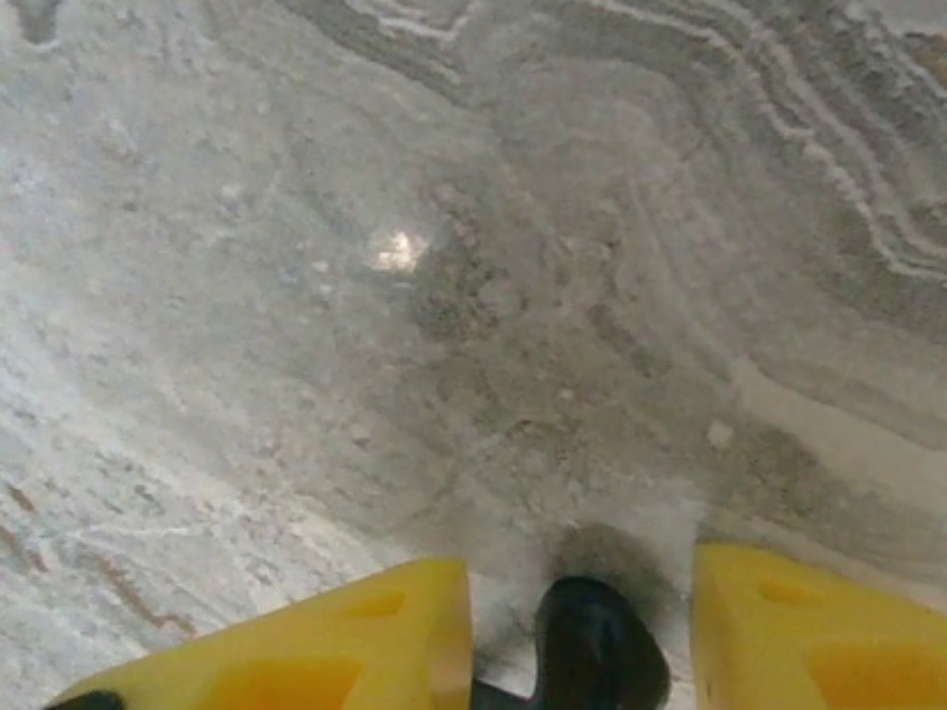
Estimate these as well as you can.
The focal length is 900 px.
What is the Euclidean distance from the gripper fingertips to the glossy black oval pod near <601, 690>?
About 0.4in
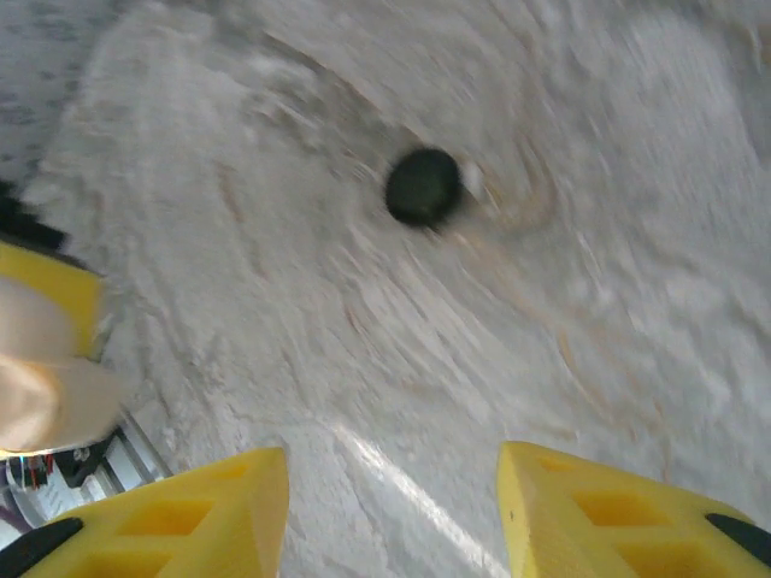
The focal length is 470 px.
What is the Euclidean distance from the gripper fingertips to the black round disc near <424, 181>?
About 8.1in
